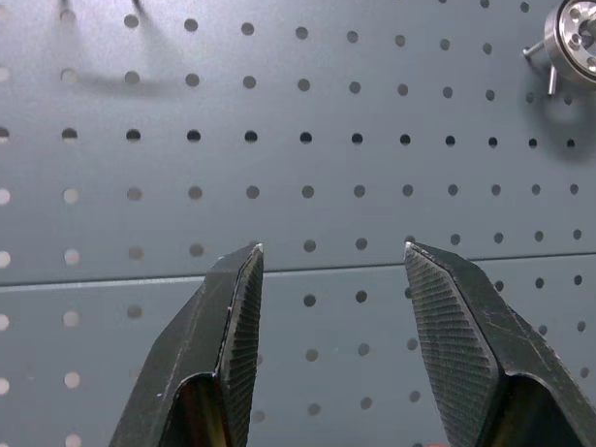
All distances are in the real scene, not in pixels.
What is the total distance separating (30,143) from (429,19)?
212 mm

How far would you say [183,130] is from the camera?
0.596 ft

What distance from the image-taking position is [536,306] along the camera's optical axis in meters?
0.212

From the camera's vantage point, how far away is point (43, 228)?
0.169 meters

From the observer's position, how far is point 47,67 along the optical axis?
172mm

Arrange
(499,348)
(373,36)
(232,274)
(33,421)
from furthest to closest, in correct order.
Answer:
(373,36) → (33,421) → (232,274) → (499,348)

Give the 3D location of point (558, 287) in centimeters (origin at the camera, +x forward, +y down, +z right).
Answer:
(21.6, 3.7, 15.0)

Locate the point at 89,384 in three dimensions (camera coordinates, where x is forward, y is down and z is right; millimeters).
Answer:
(170, 73, -94)

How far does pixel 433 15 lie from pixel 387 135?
0.251ft

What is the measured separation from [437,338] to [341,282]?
0.109m

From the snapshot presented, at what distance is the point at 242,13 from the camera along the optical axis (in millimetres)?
190

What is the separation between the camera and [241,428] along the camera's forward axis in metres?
0.074

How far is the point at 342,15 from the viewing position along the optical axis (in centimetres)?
20.0

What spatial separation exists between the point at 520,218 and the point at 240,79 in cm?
17.1

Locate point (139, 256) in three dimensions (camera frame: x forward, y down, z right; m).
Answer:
(0.176, 0.015, -0.073)

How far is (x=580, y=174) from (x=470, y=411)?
21.8 centimetres

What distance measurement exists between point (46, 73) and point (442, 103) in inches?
7.77

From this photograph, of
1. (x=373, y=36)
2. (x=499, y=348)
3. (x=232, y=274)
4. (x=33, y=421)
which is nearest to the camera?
(x=499, y=348)

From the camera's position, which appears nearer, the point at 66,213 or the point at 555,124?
the point at 66,213

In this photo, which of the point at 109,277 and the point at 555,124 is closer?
the point at 109,277

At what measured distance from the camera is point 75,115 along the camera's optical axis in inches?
6.81

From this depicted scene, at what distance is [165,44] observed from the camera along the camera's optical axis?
18.2 centimetres
